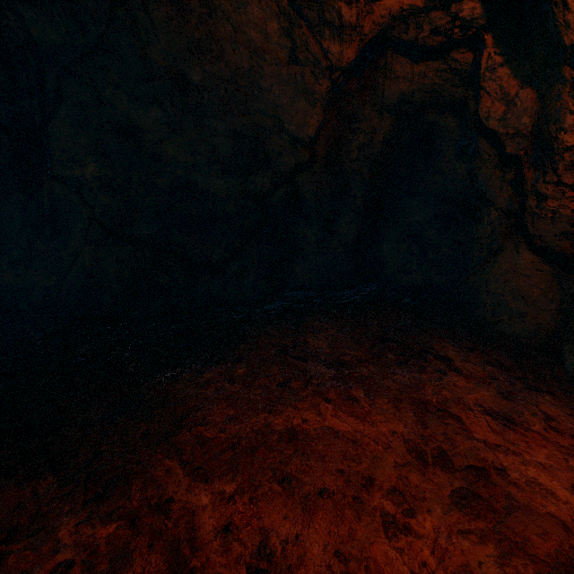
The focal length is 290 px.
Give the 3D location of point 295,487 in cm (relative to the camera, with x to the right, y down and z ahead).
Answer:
(5, 109, 156)

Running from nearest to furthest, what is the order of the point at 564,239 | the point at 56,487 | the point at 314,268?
the point at 56,487 → the point at 564,239 → the point at 314,268

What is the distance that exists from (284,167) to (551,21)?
10.5ft

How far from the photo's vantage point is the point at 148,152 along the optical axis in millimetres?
4312

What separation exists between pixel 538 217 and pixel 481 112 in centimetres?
155

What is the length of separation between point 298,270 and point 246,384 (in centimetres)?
303

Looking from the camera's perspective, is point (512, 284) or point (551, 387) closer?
point (551, 387)

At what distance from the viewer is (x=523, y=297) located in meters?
3.43

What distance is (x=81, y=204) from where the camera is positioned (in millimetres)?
4090

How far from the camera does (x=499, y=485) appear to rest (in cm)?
164

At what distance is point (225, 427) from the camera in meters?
1.98

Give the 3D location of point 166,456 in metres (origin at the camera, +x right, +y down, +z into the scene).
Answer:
(-0.73, 1.04, 1.75)

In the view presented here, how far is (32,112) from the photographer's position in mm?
3975

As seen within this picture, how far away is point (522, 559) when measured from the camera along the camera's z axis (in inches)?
50.5

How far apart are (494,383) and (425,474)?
52.4 inches

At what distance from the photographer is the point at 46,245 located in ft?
14.0

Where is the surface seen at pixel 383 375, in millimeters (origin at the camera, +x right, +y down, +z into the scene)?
(889, 815, 2646)

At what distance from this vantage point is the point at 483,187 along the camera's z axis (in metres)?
3.88

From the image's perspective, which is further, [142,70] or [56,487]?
[142,70]

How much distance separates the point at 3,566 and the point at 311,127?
186 inches

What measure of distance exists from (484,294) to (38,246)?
6367 millimetres

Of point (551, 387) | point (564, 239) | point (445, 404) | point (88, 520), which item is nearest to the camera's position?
point (88, 520)

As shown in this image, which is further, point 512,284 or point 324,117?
point 324,117
